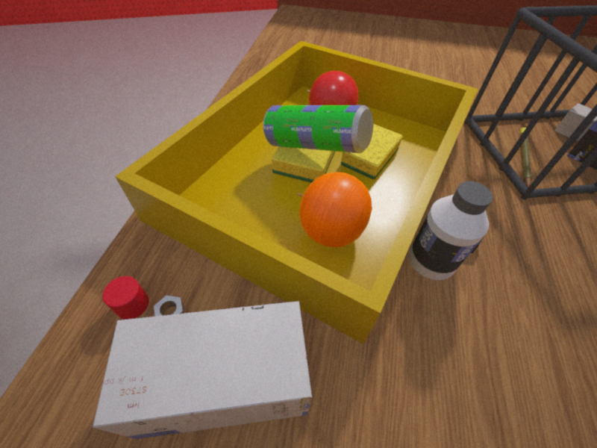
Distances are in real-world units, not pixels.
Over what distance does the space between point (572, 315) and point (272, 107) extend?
1.348 ft

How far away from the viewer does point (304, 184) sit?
44.2cm

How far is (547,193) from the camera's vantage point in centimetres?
43.1

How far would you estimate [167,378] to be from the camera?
0.723ft

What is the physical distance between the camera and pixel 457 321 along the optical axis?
1.079 ft

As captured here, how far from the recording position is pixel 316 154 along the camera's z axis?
1.444 feet

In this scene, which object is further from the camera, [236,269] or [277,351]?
[236,269]

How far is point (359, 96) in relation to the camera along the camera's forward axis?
0.562 metres

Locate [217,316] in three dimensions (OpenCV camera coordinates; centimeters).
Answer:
(-6.2, 7.2, 24.8)

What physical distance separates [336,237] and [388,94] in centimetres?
32.4

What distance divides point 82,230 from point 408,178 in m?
1.536

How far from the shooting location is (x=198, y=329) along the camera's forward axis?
24.2cm

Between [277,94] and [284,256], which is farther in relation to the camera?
[277,94]

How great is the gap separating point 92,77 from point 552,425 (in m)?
2.938

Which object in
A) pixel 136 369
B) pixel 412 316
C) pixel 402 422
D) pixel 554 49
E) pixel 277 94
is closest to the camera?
pixel 136 369

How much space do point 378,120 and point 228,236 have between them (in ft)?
1.195

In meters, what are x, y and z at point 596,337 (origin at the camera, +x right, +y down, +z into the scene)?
(0.298, 0.113, 0.322)

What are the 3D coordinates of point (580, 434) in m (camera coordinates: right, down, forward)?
(0.237, 0.176, 0.270)

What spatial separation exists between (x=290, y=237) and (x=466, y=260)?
8.13 inches

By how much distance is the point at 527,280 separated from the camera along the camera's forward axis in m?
0.360

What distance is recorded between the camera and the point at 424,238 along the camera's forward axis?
33.3cm

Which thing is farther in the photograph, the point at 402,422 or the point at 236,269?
the point at 236,269

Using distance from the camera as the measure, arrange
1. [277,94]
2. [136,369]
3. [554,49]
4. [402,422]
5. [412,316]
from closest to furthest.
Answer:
1. [136,369]
2. [402,422]
3. [412,316]
4. [277,94]
5. [554,49]
